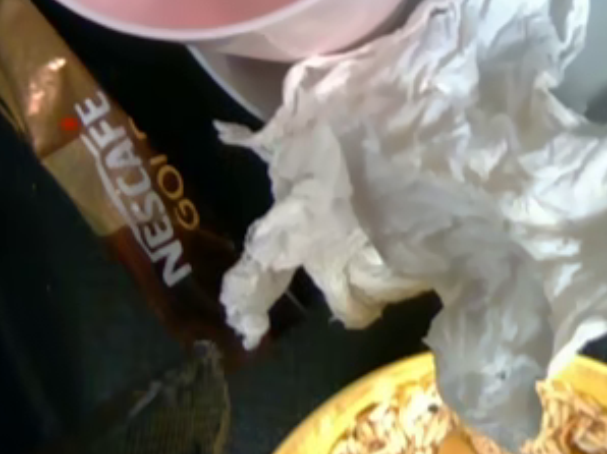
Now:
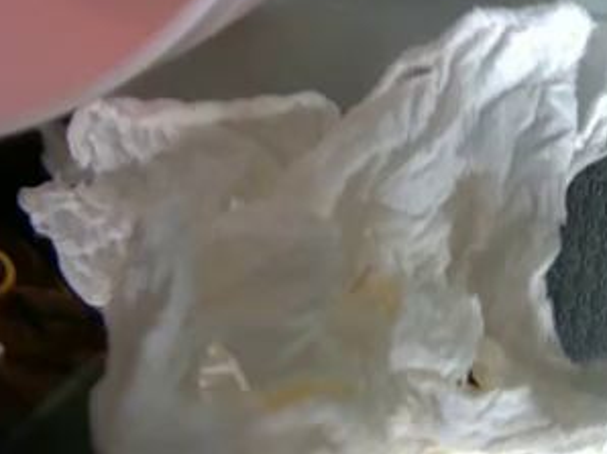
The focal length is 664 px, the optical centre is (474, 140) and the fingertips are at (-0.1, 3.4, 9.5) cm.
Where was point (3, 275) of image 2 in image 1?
[191, 218]
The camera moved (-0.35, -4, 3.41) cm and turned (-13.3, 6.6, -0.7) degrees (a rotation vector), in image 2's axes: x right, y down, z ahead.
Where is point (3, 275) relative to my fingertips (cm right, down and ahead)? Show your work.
In image 1: (191, 218)
Lens distortion: small
Without the rotation = (191, 218) rotated by (13.3, -6.6, 0.7) degrees = (95, 59)
Disparity in y = 59 - 275 = -216 px
Pixels from centre = 59 - 140 = -81 px
Depth = (focal length × move down - pixels from centre × move ahead) / disparity = (664 × (-4) - (-81) × 3.41) / (-216) = (-2656 - (-276.21)) / (-216) = -2379.79 / (-216) = 11.0 cm
Right of the camera = (x - centre x) × depth / focal length = (3 - 474) × 11.0 / 664 = -7.8 cm
Down from the camera = (y - centre y) × depth / focal length = (275 - 140) × 11.0 / 664 = 2.2 cm
From the fingertips = (right, down, depth) - fingertips = (-7.8, 2.2, 11.0) - (-0.1, 3.4, 9.5) = (-7.7, -1.2, 1.5) cm
Between the fingers? no
